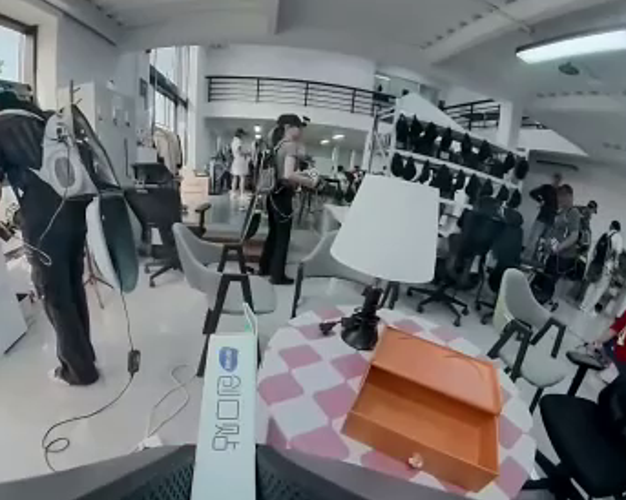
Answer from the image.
Taking depth into account, what's the distance between the container at (433, 407) and point (459, 172)? A rough figure will do. Spell it out.
Three hundred fifty centimetres
Say the depth of the container at (433, 407). A rough figure will do. Spell it out.
Forty-five centimetres
Could you estimate how far the package at (225, 407) is from the camera? A rough figure will do. Spell it out.
Nine centimetres
what is distance between point (281, 210) and the package at (225, 407)
A rough figure will do. Spell it out.
Two hundred fifty-nine centimetres
From the camera, how far is point (115, 387)? A rough figure will do. Spell it out.
One hundred four centimetres
Compute the depth of point (464, 148) in camera coordinates. A rough figure will do. Spell it out.
Three hundred thirty centimetres
Between point (281, 435) and point (188, 418), what's the distance? A rough figure will do. Spell it out.
Ninety-five centimetres
